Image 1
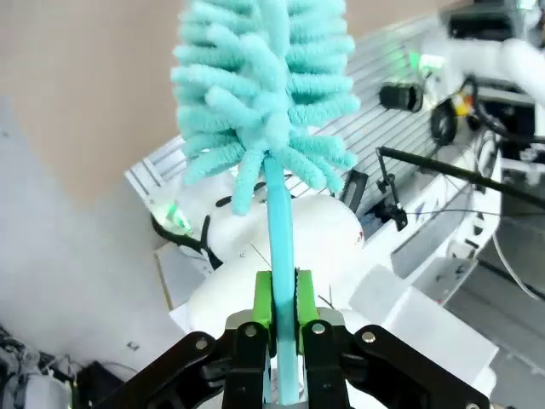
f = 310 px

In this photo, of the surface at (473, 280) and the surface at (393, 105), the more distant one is the surface at (473, 280).
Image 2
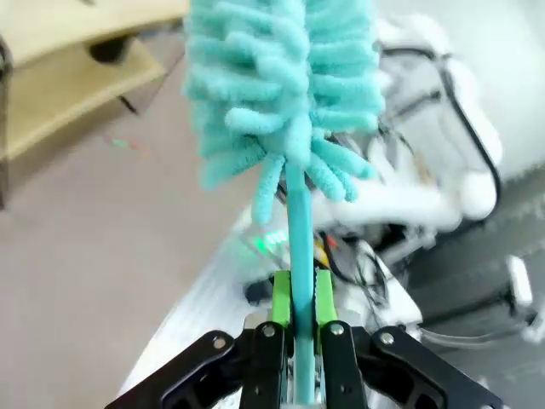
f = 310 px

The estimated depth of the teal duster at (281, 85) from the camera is 0.3 ft.
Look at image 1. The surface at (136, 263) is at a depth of 4.4 ft.
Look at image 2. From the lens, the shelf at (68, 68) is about 1.4 ft away.
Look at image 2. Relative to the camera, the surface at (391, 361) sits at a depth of 0.3 ft.
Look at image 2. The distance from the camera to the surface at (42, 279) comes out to 1.4 ft.
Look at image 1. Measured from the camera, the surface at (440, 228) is 3.0 ft away.
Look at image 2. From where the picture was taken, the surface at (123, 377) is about 1.5 ft away.
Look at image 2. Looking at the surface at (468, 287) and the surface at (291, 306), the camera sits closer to the surface at (291, 306).
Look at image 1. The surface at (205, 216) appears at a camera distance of 1.8 ft.
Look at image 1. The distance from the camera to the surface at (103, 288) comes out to 4.3 ft.
